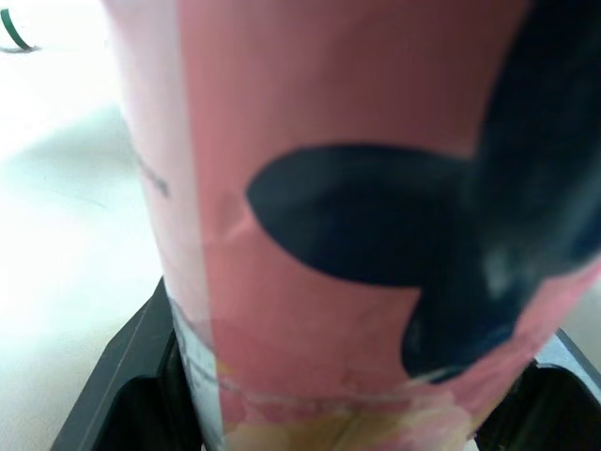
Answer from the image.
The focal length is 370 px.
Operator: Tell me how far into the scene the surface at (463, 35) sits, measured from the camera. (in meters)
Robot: 0.039 m.
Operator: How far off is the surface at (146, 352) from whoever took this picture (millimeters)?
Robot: 62 mm.
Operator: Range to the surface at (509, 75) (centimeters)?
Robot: 4.1 cm.
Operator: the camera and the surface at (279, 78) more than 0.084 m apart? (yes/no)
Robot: No.
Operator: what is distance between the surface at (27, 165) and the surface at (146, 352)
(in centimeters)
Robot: 14.4 cm.
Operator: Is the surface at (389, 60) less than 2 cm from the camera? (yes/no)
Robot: No.
